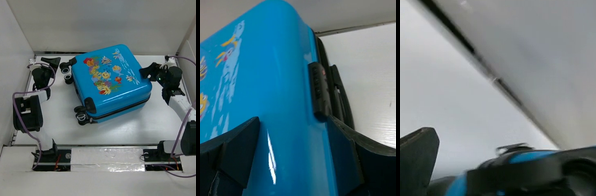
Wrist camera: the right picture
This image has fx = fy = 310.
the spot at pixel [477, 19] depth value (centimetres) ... 47.0
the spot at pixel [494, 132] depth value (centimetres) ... 50.5
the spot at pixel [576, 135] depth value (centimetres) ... 75.4
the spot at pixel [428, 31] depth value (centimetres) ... 43.0
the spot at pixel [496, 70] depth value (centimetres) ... 56.4
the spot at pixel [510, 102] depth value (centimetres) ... 58.3
